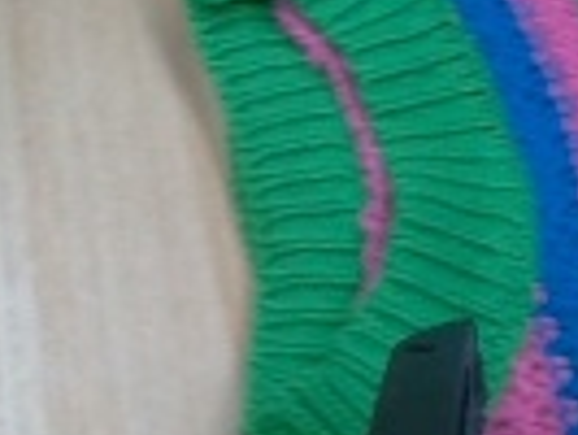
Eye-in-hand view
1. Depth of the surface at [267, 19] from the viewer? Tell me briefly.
The surface at [267, 19] appears at a camera distance of 183 mm.
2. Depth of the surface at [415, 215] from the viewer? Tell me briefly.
The surface at [415, 215] appears at a camera distance of 147 mm.
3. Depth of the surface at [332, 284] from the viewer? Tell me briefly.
The surface at [332, 284] appears at a camera distance of 145 mm.
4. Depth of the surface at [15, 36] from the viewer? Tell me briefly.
The surface at [15, 36] appears at a camera distance of 192 mm.
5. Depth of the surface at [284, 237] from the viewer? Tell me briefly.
The surface at [284, 237] appears at a camera distance of 158 mm.
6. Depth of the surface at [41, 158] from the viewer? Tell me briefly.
The surface at [41, 158] appears at a camera distance of 175 mm.
